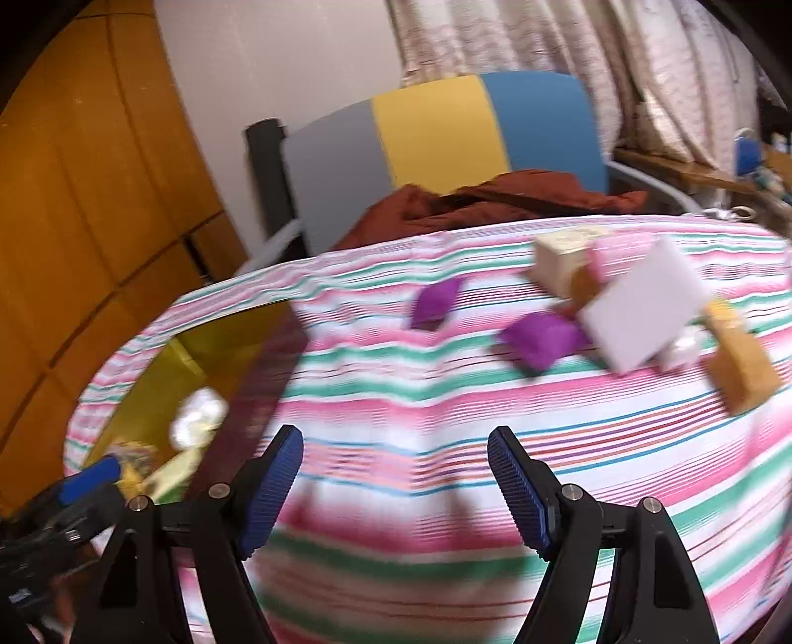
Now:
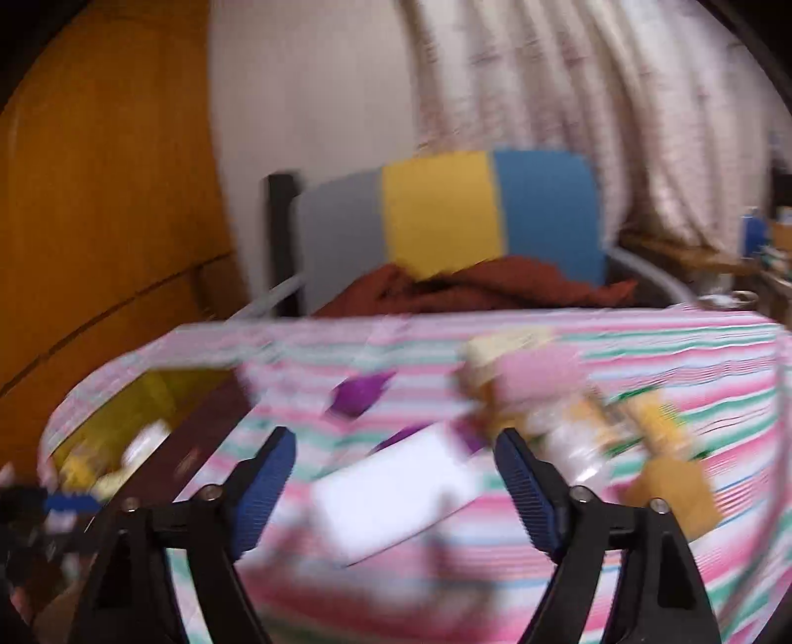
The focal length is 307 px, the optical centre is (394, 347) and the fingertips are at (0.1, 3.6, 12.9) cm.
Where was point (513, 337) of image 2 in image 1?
[576, 232]
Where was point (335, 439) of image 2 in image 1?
[429, 351]
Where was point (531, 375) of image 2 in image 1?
[616, 259]
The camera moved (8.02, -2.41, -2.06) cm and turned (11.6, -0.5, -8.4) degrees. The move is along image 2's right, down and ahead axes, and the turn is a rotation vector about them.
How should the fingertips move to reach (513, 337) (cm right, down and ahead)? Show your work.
Same point in image 1: (576, 232)
Lens distortion: too large to triangulate
Depth by eye ≈ 28.7 cm
Right of the camera ≈ 11.8 cm
Down from the camera ≈ -1.0 cm
Offset = (right, down, depth) − fingertips = (11.8, -1.0, 28.7) − (0.1, 3.6, 12.9) = (11.7, -4.6, 15.8) cm
If I closed now, would that point be between the fingertips? no
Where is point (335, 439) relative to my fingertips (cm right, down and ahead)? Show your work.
Same point in image 1: (429, 351)
Lens distortion: small
Corrected for the turn = (429, 351) rotated by (-11.6, 0.5, 8.4) degrees = (427, 419)
Parallax in x = 427 − 335 = 92 px
Pixels from centre = 427 − 394 = 33 px
Depth = (focal length × move right − pixels from centre × move ahead) ÷ parallax = (307 × 8.02 − 33 × (-2.06)) ÷ 92 = (2462.14 − (-67.98)) ÷ 92 = 2530.12 ÷ 92 = 27.5 cm
Right of the camera ≈ -5.5 cm
Down from the camera ≈ 8.7 cm
Offset = (right, down, depth) − fingertips = (-5.5, 8.7, 27.5) − (0.1, 3.6, 12.9) = (-5.6, 5.1, 14.6) cm
If I closed now, would that point be between the fingertips? no
